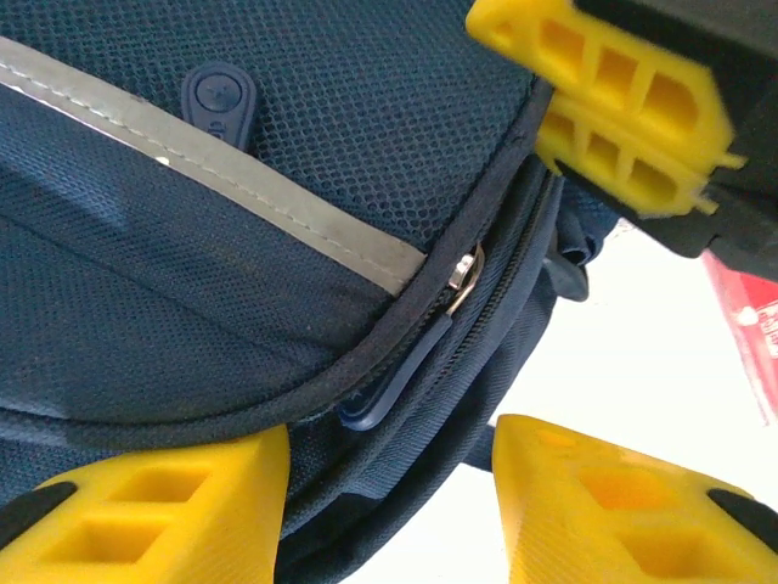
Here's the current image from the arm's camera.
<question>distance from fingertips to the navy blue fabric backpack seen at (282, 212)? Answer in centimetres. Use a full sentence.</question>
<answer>The straight-line distance between the gripper tips and the navy blue fabric backpack is 4.9 cm.</answer>
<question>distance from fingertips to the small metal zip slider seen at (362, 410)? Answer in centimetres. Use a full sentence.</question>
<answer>The straight-line distance between the gripper tips and the small metal zip slider seen at (362, 410) is 1.1 cm.</answer>
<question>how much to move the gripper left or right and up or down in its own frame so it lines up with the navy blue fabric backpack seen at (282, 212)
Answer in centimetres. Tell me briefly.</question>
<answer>Go 2.0 cm left and 4.3 cm up.</answer>
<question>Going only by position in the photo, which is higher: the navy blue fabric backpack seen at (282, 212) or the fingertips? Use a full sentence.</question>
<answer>The navy blue fabric backpack seen at (282, 212) is higher in the photo.</answer>
